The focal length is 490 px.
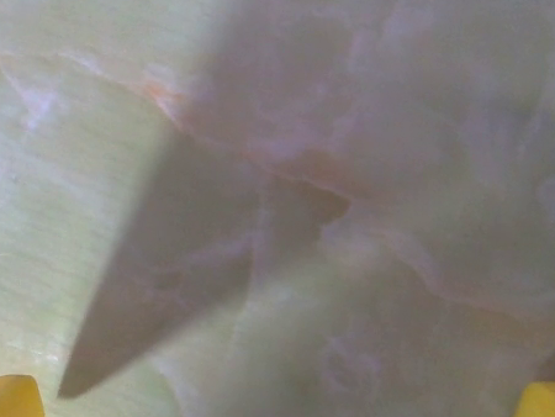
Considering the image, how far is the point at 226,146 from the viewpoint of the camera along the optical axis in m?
0.092

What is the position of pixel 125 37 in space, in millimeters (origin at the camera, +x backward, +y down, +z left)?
(-92, -32, 29)

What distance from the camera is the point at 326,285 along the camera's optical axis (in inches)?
3.62

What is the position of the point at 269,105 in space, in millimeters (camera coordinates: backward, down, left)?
(-91, -19, 1)

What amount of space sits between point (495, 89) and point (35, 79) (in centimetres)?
8.6

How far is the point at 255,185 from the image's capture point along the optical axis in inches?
3.61

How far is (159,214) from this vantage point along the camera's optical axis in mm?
93

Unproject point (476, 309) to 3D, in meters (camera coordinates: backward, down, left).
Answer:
(-0.091, 0.019, -0.037)

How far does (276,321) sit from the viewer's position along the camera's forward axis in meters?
0.093

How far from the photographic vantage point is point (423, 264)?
9.1cm

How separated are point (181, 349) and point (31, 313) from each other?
3.1cm

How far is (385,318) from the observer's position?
0.092 m

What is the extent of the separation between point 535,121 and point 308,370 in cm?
6.3

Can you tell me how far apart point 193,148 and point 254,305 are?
0.105 ft

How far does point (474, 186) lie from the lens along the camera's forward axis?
89 millimetres

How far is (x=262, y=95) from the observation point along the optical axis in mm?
91
